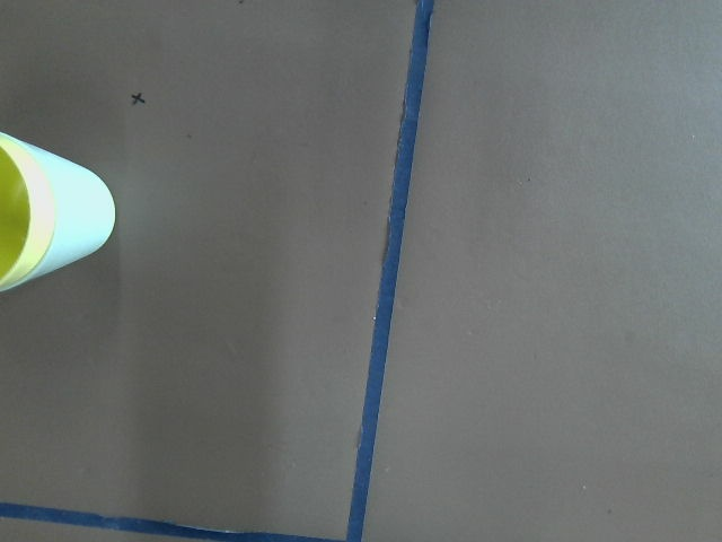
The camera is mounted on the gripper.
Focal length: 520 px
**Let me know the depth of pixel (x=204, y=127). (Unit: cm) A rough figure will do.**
That's 32 cm.

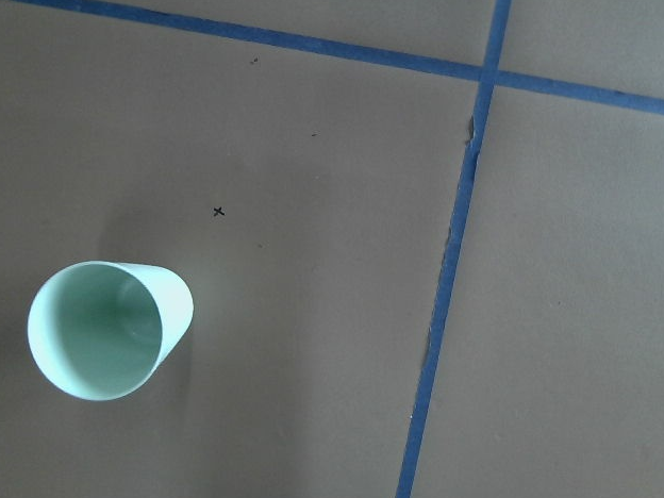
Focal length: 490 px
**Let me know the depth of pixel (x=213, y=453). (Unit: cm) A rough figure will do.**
That's 35 cm.

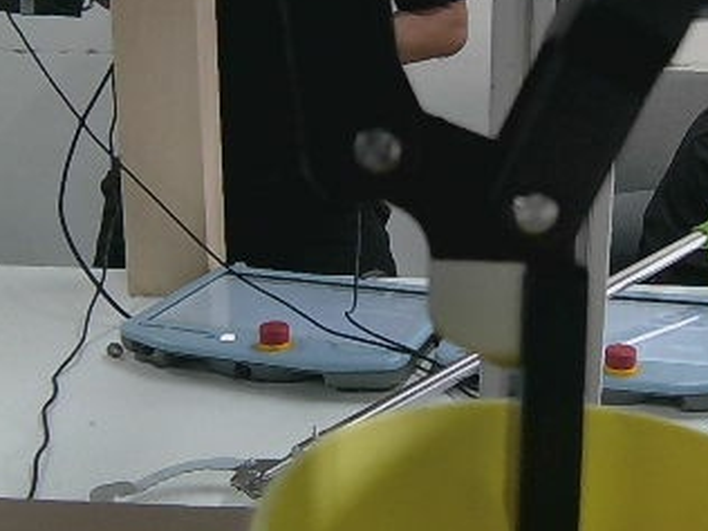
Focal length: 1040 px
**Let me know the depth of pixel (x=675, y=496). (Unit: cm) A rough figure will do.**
That's 15 cm.

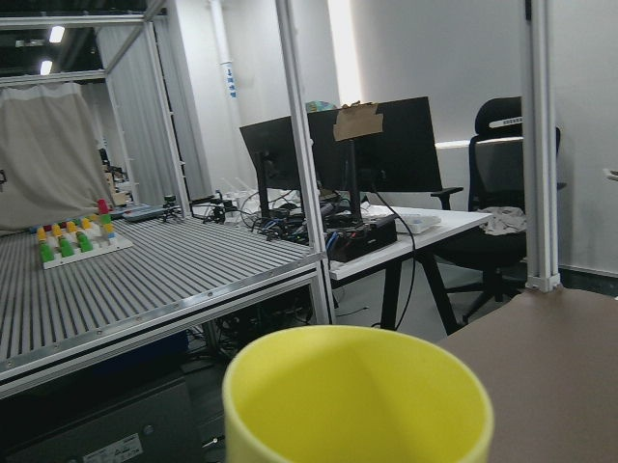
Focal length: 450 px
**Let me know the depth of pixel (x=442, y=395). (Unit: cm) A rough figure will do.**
That's 14 cm.

